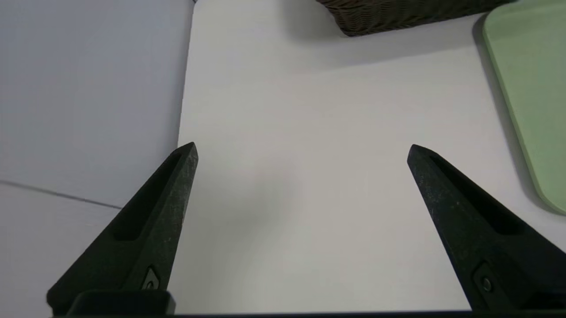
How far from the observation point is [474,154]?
316 mm

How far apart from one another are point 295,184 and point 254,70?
0.639ft

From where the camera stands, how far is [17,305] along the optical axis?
0.223 metres

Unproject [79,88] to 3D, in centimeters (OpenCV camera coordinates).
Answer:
(-20.5, -7.3, 28.6)

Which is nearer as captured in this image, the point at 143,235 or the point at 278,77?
the point at 143,235

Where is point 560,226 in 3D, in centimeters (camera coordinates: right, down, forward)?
(27.0, 6.4, 27.4)

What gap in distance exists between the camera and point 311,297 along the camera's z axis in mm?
309

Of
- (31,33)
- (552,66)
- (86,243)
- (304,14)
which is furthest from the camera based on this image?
(304,14)

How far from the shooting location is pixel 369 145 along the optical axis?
1.146 ft

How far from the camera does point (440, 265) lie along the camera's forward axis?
0.289 metres

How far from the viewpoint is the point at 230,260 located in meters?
0.346

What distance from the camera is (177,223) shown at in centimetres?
9.6

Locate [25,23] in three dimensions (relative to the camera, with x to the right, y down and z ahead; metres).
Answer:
(-0.218, -0.117, 0.240)

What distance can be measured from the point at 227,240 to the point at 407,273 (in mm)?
207

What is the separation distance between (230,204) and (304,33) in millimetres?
278

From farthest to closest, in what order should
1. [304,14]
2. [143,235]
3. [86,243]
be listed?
[304,14], [86,243], [143,235]

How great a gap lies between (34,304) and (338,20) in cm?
43.3

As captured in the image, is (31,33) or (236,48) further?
(236,48)

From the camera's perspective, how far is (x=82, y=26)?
0.293m

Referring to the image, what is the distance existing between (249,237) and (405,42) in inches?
13.04

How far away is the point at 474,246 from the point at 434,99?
31.4 centimetres

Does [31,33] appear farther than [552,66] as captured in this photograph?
No

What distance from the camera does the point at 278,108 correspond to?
1.312 feet
